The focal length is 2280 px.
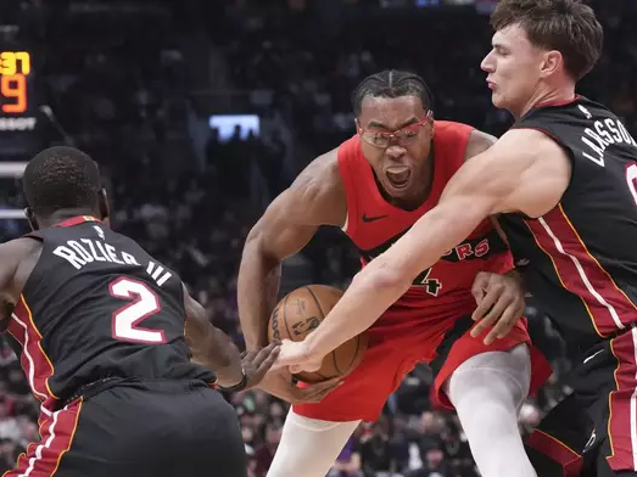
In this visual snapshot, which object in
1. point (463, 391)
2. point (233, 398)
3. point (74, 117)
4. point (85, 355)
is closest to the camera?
point (85, 355)

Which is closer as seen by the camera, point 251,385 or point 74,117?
point 251,385

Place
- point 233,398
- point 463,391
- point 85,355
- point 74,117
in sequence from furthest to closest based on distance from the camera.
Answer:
point 74,117
point 233,398
point 463,391
point 85,355

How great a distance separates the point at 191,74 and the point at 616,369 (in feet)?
83.9

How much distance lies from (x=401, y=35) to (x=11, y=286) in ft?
89.0

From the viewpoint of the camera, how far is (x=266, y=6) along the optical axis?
112ft

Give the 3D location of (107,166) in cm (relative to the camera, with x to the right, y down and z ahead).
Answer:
(-270, -93, 2923)

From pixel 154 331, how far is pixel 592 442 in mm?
1395

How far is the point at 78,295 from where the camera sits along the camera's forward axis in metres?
6.59

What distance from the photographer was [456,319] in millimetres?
8746

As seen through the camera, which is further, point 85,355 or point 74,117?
point 74,117

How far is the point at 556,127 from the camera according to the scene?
7.01 meters

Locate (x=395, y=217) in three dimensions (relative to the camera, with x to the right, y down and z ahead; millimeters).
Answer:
(283, -79, 8410)

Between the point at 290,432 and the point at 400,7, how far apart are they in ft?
80.7

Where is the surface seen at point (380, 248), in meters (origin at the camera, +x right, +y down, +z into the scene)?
(0.24, 0.04, 8.67)

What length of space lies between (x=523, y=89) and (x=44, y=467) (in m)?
2.12

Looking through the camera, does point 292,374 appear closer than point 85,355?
No

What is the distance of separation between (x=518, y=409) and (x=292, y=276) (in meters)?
19.3

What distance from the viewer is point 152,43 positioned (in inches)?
1270

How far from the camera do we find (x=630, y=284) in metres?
6.89

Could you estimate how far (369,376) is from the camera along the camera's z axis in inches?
350

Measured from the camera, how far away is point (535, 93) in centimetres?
743

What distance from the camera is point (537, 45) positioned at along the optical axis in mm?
7399
